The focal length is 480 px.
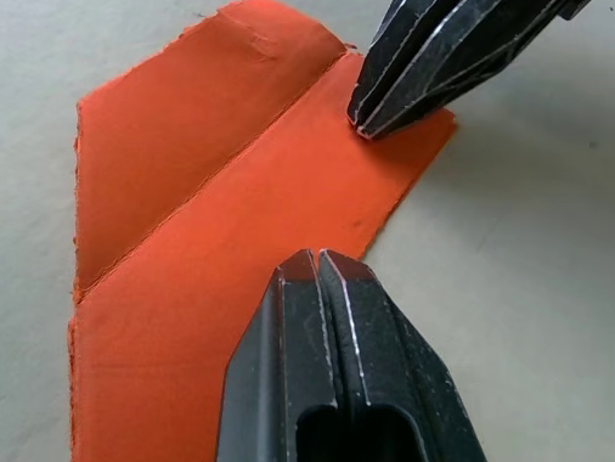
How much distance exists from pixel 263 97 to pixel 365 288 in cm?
7.5

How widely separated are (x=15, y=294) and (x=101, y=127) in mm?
45

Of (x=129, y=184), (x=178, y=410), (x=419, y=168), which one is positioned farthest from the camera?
(x=419, y=168)

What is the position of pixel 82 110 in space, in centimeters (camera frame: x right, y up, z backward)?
(-5.7, 3.1, -11.8)

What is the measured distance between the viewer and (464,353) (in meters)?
0.108

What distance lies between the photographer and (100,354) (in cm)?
8.7

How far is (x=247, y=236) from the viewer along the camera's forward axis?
0.108m

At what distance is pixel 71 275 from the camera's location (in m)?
0.096

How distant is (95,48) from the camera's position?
131 millimetres

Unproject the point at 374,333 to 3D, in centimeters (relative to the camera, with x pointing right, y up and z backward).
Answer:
(0.9, -1.4, -6.7)

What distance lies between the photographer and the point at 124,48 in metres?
0.133

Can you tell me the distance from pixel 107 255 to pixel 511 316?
0.092 meters

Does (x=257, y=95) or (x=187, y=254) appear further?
(x=257, y=95)

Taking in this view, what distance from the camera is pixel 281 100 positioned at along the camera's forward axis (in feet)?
0.434

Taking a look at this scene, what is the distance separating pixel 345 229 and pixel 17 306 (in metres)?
0.073

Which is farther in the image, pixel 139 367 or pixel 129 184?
pixel 129 184

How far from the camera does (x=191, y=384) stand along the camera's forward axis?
0.285ft

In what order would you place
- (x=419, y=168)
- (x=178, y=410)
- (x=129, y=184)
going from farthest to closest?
(x=419, y=168) → (x=129, y=184) → (x=178, y=410)

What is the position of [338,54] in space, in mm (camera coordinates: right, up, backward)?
(9, 53, -145)

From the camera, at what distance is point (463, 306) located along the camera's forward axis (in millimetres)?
113

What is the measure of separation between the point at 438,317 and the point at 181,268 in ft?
0.191

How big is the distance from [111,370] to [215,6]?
4.51 inches

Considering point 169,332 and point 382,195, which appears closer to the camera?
point 169,332
